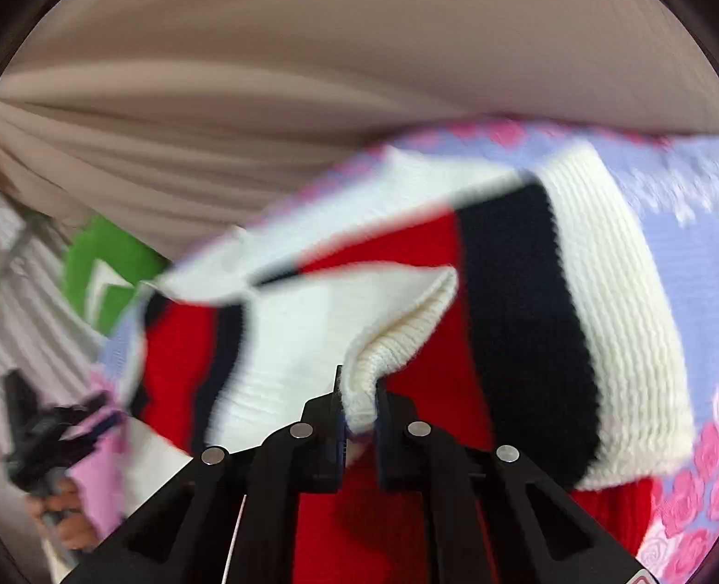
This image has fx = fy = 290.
Distance from point 412,478 to point 407,102? Use cm.

Straight line: 27.0 cm.

how far away is point 507,149 from the camera in this shot
Use cm.

About 20.1 cm from the camera.

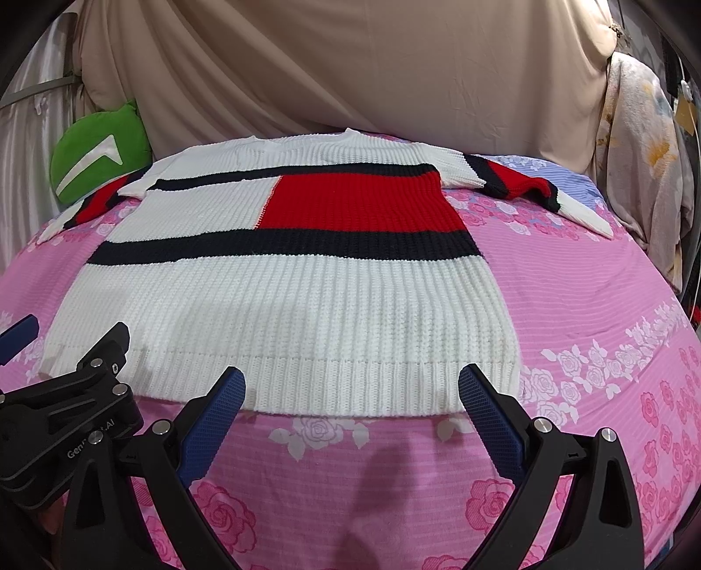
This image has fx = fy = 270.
Distance from point 159,403 to point 247,200? Use cm.

Straight line: 24.6 cm.

how far away is point 247,200 from the camera in this shot
Use cm.

About 29.5 cm from the camera.

